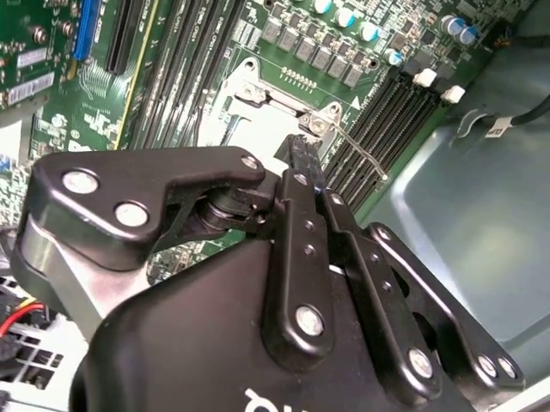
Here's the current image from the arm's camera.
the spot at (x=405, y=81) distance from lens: 19 centimeters
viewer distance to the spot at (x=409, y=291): 11 centimeters
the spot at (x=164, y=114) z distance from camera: 20 centimeters
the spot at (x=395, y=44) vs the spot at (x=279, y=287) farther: the spot at (x=395, y=44)
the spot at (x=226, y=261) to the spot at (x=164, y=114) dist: 15 centimeters
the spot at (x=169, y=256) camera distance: 27 centimeters
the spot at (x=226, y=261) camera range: 8 centimeters
